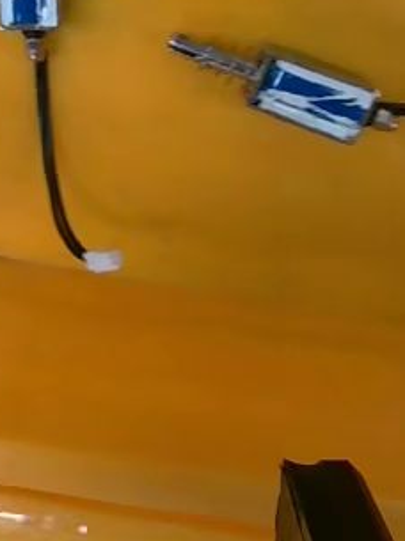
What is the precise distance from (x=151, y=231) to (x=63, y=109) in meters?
0.046

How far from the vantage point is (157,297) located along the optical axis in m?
0.216

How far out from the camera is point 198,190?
20.2 cm

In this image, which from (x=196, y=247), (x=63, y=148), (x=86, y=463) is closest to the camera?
(x=86, y=463)

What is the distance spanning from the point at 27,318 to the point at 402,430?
0.341ft

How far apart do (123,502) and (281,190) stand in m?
0.093

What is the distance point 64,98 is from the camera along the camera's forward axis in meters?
0.184

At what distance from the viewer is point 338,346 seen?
8.56 inches

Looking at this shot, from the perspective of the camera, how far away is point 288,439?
18.3 centimetres

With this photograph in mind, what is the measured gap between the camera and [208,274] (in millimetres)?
218

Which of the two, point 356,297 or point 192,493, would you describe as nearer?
point 192,493

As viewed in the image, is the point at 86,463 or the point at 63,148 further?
the point at 63,148

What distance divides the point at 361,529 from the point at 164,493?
0.279 ft

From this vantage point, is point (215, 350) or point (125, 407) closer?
point (125, 407)

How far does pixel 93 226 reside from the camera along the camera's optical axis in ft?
0.677

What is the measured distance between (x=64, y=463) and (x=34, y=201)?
74mm

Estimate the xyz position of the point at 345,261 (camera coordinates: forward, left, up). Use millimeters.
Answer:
(217, -42, 3)

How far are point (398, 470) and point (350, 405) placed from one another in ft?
0.069

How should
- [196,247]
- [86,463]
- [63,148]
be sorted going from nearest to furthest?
[86,463], [63,148], [196,247]

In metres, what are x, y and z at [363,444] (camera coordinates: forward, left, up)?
(0.188, -0.040, -0.043)

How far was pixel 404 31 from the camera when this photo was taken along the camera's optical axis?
0.178 m

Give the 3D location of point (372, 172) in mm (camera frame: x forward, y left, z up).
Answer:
(201, -48, 28)

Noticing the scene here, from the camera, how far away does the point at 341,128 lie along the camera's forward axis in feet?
0.584
